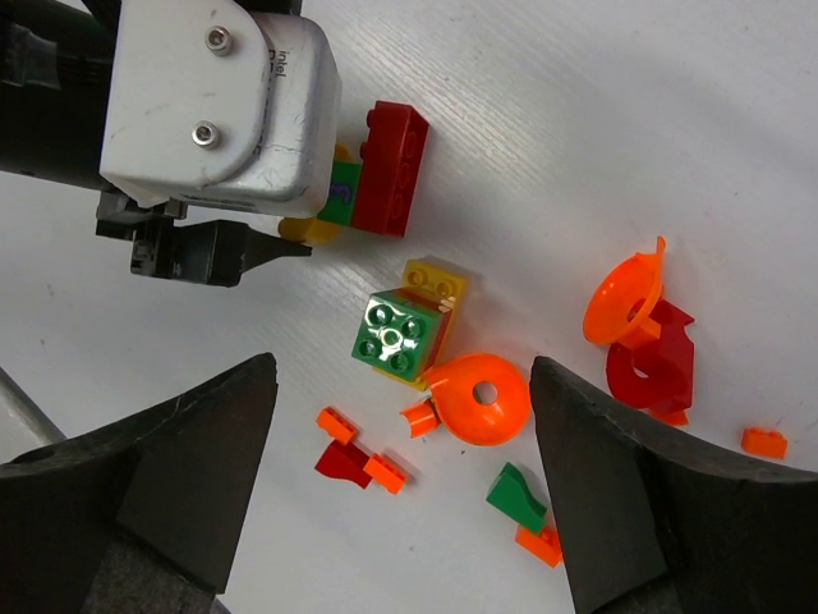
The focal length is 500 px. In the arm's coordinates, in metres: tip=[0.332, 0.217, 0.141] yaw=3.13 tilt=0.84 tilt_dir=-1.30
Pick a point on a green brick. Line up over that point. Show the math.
Green brick: pixel (399, 329)
Spot straight below the gripper: (481, 320)
Error right in the image ≈ -0.026 m
Error up in the image ≈ 0.001 m
Image right, in the arm's axes = (cos(yaw), sin(yaw)) = (cos(3.13), sin(3.13)) = (-1.000, 0.012)
Image up, in the arm's axes = (-sin(yaw), cos(yaw)) = (-0.012, -1.000)
Move = error right * image right + error up * image up = -0.026 * (-1.000, 0.012) + 0.001 * (-0.012, -1.000) = (0.026, -0.001) m
Target = tip + move = (0.332, 0.217) + (0.026, -0.001) = (0.358, 0.216) m
Distance to move = sqrt(0.026^2 + (-0.001)^2) = 0.026 m
Lined up before the move (within 0.02 m)? 0.026 >= 0.02, so no
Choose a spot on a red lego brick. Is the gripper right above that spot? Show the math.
Red lego brick: pixel (399, 131)
Spot straight below the gripper: (481, 320)
Error right in the image ≈ -0.036 m
Error up in the image ≈ 0.095 m
Image right, in the arm's axes = (cos(yaw), sin(yaw)) = (cos(3.13), sin(3.13)) = (-1.000, 0.012)
Image up, in the arm's axes = (-sin(yaw), cos(yaw)) = (-0.012, -1.000)
Move = error right * image right + error up * image up = -0.036 * (-1.000, 0.012) + 0.095 * (-0.012, -1.000) = (0.035, -0.095) m
Target = tip + move = (0.332, 0.217) + (0.035, -0.095) = (0.367, 0.122) m
Distance to move = sqrt(0.035^2 + (-0.095)^2) = 0.101 m
Lined up (within 0.02 m)? 0.101 >= 0.02, so no
